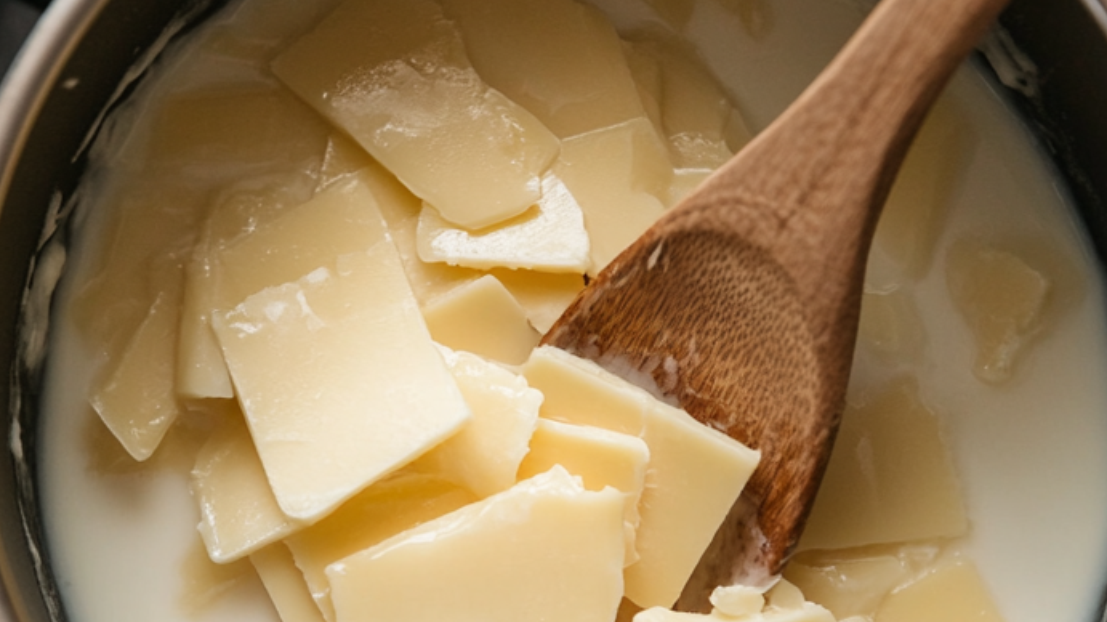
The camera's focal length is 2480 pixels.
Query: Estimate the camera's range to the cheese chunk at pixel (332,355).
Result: 0.35 meters
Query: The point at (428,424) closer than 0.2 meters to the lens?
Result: Nope
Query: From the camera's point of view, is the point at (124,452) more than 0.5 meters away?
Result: Nope
